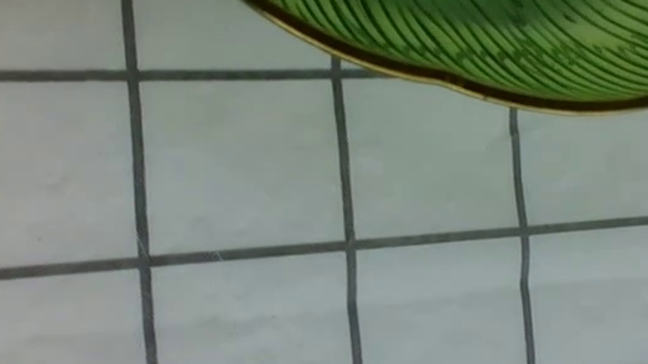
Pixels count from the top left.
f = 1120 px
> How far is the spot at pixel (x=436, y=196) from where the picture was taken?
26.9 centimetres
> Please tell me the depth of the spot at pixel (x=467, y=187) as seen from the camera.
27.3 centimetres
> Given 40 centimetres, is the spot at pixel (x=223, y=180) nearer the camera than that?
yes
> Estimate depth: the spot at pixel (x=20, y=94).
23.1 centimetres
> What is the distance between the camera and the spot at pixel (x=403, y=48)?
24.2 centimetres
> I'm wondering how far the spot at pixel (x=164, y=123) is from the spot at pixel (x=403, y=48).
5.4 centimetres
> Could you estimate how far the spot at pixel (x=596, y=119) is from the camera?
29.0 centimetres
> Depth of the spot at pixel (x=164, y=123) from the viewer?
24.3 centimetres
